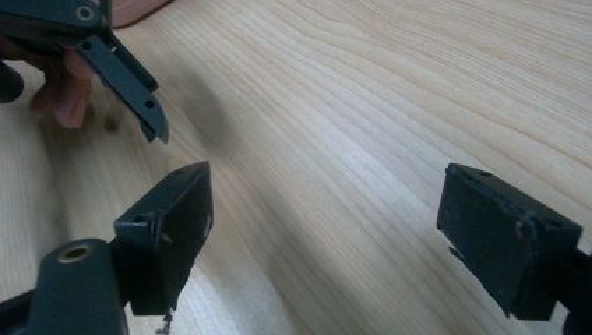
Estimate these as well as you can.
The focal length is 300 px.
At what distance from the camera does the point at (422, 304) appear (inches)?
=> approx. 4.0 inches
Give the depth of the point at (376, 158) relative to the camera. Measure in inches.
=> approx. 5.3 inches
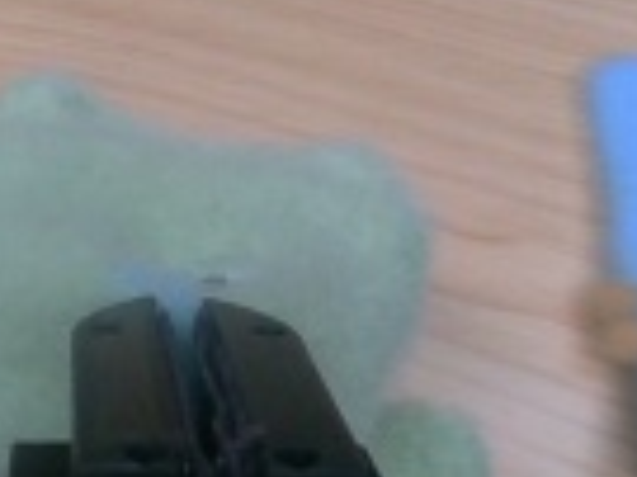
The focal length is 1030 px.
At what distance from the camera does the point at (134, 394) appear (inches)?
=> approx. 3.4 inches
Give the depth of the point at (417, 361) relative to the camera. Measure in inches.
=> approx. 8.6 inches
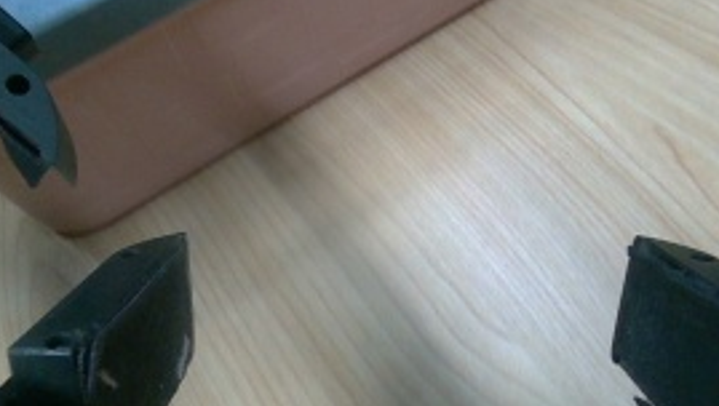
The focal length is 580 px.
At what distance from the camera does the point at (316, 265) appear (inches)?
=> approx. 8.2 inches
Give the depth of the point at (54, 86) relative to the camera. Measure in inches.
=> approx. 7.2 inches
